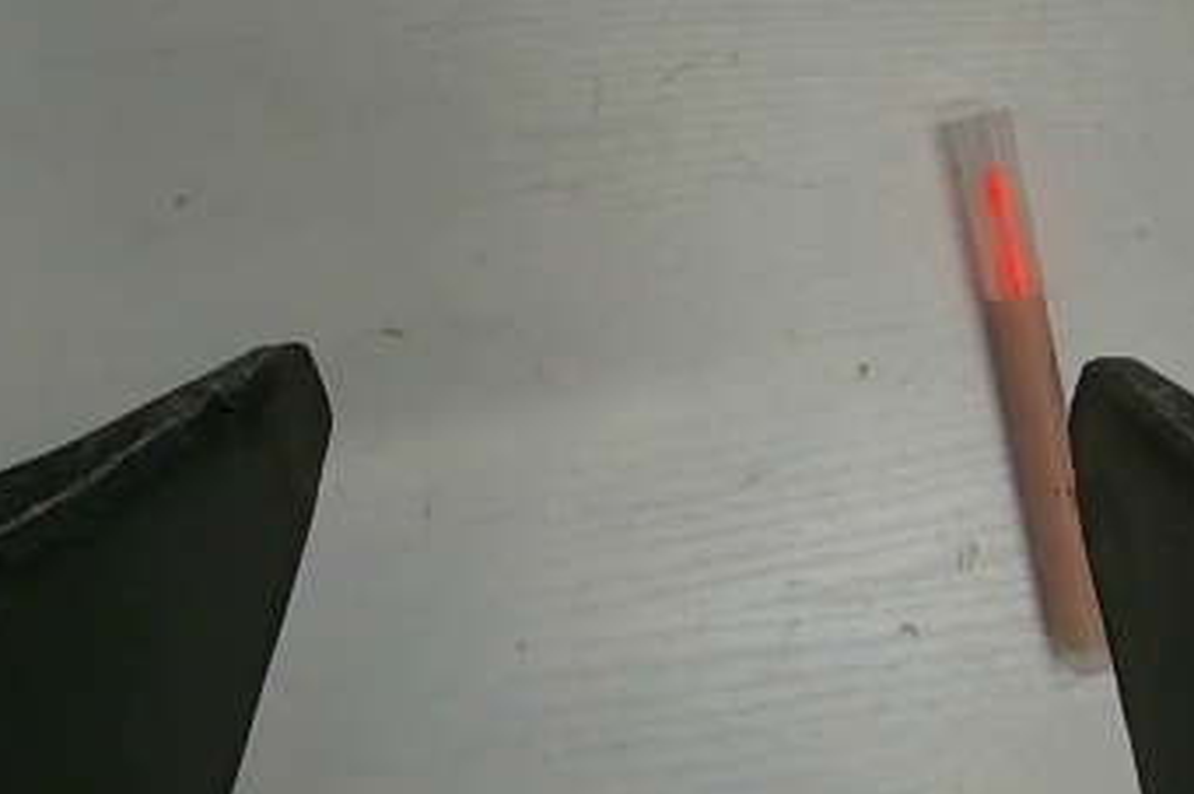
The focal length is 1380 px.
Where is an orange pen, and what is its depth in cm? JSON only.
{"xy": [982, 138], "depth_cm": 28.2}
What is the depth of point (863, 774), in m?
0.28
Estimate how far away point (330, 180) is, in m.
0.27
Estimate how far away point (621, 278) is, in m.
0.28
